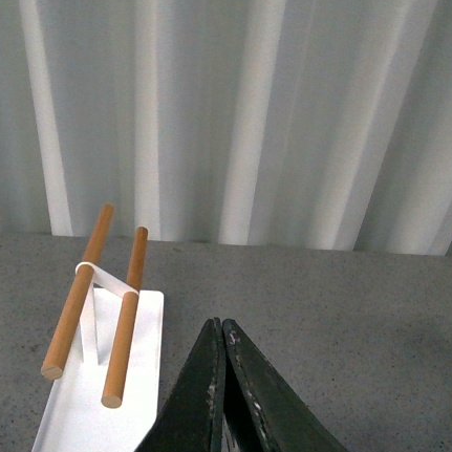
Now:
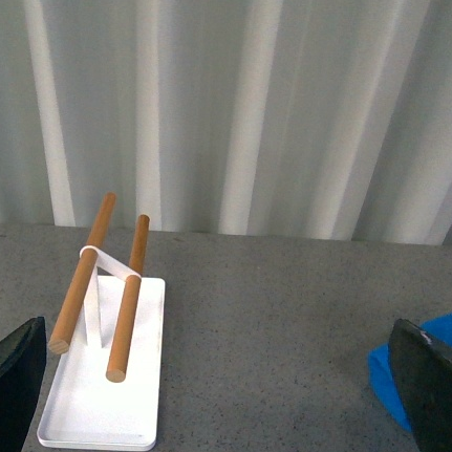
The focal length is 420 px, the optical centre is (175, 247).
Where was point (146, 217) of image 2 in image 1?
[144, 229]
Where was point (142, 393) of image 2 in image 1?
[139, 414]
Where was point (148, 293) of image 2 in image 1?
[147, 306]
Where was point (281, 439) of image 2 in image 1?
out of view
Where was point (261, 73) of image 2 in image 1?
[262, 82]
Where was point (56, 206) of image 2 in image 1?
[53, 215]
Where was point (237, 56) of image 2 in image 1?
[238, 64]
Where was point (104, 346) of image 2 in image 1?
[101, 363]
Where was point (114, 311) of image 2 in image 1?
[111, 328]
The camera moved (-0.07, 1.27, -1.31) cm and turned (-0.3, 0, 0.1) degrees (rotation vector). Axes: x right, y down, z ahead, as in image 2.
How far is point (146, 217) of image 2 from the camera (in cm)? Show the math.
Same point in image 1: (144, 229)
Lens distortion: small
With the camera's turn undone = (144, 229) rotated by (0.3, 0, -0.1) degrees = (144, 227)
Parallax in y = 227 - 217 = 10 px
Pixels from centre = 227 - 247 = -20 px
Depth = (focal length * move down - pixels from centre * move ahead) / parallax = (420 * 1.27 - (-20) * (-1.31)) / 10 = (533.4 - 26.2) / 10 = 507.2 / 10 = 50.7 cm
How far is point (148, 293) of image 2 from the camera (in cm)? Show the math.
Same point in image 1: (147, 306)
Lens distortion: small
With the camera's turn undone = (147, 306) rotated by (0.3, 0, -0.1) degrees = (147, 304)
Parallax in y = 304 - 293 = 11 px
Pixels from centre = 304 - 247 = 57 px
Depth = (focal length * move down - pixels from centre * move ahead) / parallax = (420 * 1.27 - 57 * (-1.31)) / 11 = (533.4 - (-74.67)) / 11 = 608.07 / 11 = 55.3 cm
